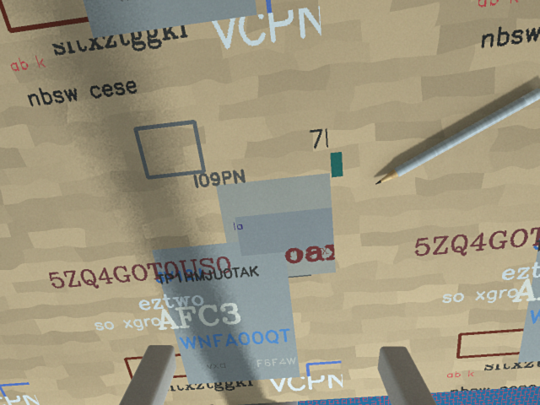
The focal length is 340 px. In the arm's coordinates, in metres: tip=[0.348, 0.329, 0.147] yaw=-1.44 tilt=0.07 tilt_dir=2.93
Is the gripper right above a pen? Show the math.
Pen: pixel (463, 134)
Where the gripper would land: (279, 178)
Offset right in the image ≈ 0.146 m
Offset up in the image ≈ 0.041 m
Image right, in the arm's axes = (cos(yaw), sin(yaw)) = (cos(-1.44), sin(-1.44)) = (0.130, -0.991)
Image up, in the arm's axes = (-sin(yaw), cos(yaw)) = (0.991, 0.130)
Move = offset right × image right + offset up × image up = 0.146 × (0.130, -0.991) + 0.041 × (0.991, 0.130) = (0.060, -0.139) m
New position = tip + move = (0.348, 0.329) + (0.060, -0.139) = (0.408, 0.190) m
Distance to move = √(0.060² + (-0.139)²) = 0.151 m
Lined up (within 0.02 m)? 0.151 ≥ 0.02, so no
